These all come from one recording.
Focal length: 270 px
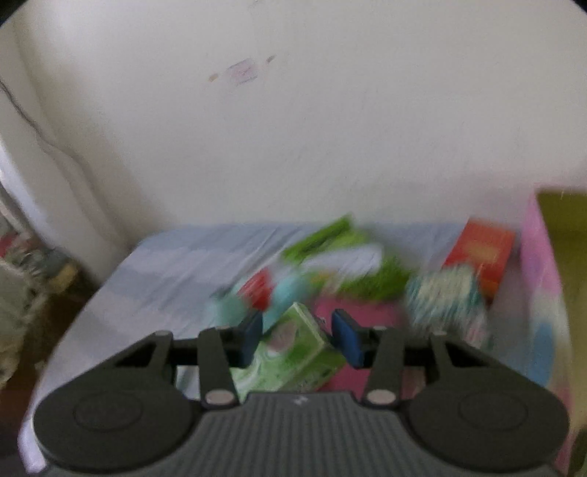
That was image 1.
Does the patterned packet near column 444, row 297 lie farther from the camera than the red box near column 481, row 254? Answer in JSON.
{"answer": false}
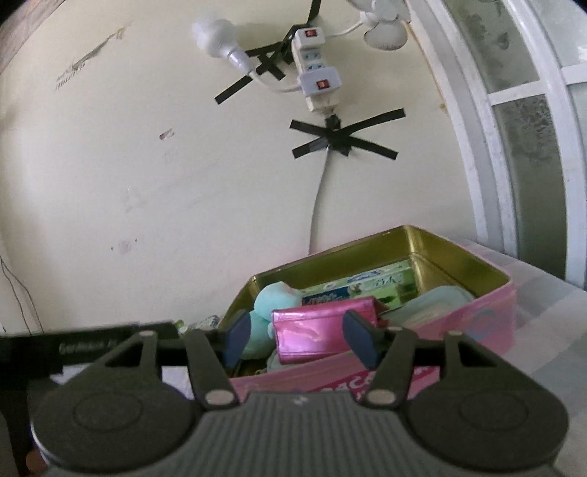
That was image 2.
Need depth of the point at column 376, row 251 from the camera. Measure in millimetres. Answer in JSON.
{"answer_mm": 484}
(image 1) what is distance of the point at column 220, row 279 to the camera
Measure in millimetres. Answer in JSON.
{"answer_mm": 370}
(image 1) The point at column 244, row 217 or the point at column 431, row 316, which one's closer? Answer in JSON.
{"answer": "point at column 431, row 316"}
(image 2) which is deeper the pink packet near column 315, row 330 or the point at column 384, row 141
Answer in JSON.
{"answer": "point at column 384, row 141"}
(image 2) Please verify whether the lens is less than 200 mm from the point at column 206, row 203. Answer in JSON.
{"answer": false}
